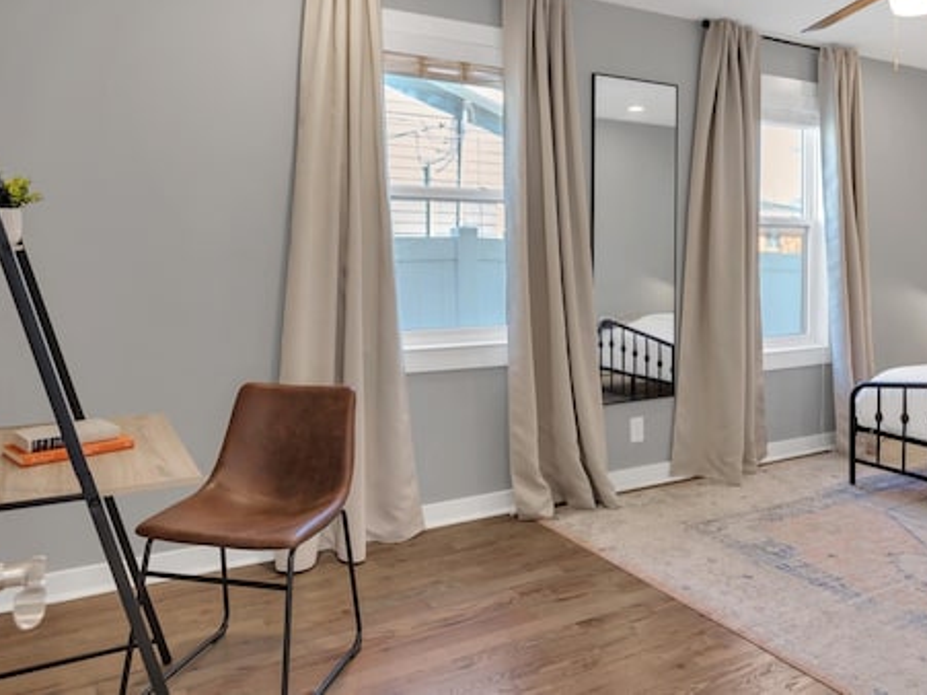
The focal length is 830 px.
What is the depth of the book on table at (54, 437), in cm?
210.0
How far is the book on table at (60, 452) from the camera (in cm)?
200.1
